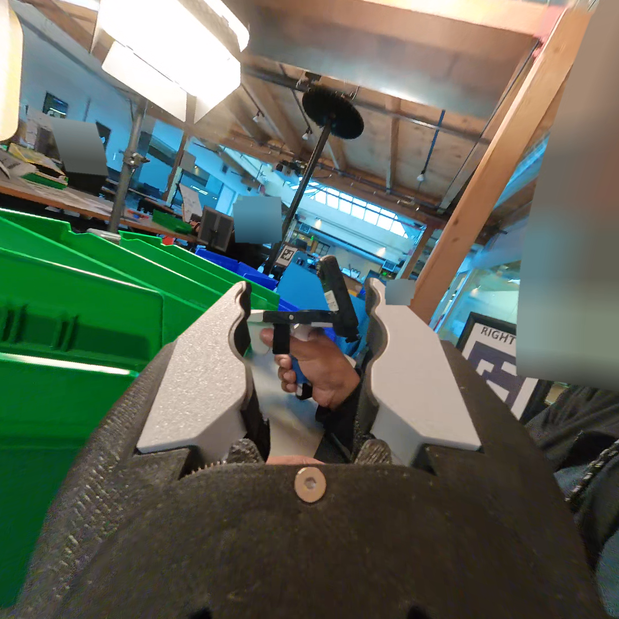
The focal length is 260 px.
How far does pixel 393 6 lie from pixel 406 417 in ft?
9.18

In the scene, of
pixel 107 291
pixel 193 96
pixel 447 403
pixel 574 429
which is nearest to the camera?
pixel 447 403

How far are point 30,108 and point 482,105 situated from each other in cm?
490.4

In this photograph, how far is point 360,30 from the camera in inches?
77.33

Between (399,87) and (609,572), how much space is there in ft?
8.37

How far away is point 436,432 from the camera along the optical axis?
63mm

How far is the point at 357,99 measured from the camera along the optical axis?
3.48m

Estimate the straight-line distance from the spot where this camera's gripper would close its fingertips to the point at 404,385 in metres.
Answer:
0.09

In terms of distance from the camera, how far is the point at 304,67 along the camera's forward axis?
2.11 m

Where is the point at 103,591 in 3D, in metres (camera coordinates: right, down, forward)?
(-0.031, 0.042, 0.039)

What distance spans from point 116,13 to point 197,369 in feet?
2.44

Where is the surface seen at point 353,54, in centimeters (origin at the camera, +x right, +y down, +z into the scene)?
(33.6, -196.3, 200.0)

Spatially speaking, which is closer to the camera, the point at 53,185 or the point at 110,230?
the point at 110,230

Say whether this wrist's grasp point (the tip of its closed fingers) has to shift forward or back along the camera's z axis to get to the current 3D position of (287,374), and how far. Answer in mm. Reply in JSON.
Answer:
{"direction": "forward", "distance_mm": 196}

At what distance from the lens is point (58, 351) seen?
0.531 feet

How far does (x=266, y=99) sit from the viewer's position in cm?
472.5

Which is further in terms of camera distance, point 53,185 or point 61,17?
point 61,17

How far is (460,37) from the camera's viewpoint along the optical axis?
1755 mm

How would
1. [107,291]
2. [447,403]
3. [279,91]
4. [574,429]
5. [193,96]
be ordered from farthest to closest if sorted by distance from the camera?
1. [279,91]
2. [193,96]
3. [574,429]
4. [107,291]
5. [447,403]

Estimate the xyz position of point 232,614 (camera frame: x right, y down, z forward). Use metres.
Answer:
(-0.011, 0.043, 0.037)

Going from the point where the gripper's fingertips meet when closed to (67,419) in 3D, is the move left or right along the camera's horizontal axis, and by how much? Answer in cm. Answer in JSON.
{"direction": "left", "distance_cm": 8.6}

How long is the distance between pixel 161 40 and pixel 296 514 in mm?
804

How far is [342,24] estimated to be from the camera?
2.01 metres

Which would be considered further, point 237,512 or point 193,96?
point 193,96

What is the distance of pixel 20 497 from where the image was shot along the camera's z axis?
95mm

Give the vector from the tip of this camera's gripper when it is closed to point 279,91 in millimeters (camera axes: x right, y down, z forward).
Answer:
(-513, -3736, 4315)

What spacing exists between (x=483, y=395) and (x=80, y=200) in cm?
247.9
